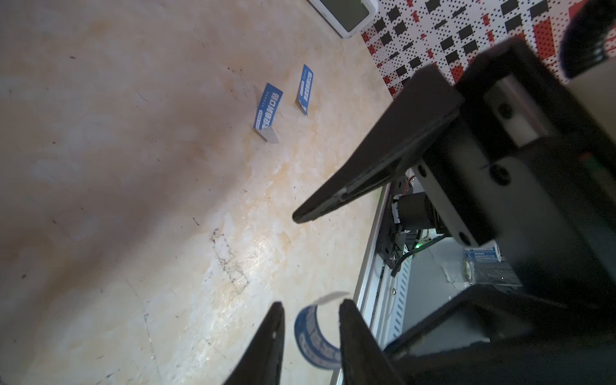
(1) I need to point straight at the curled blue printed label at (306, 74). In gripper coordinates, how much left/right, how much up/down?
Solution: Left by 0.6 cm, up by 8.7 cm.
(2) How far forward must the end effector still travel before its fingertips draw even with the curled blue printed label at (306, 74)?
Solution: 29.3 cm.
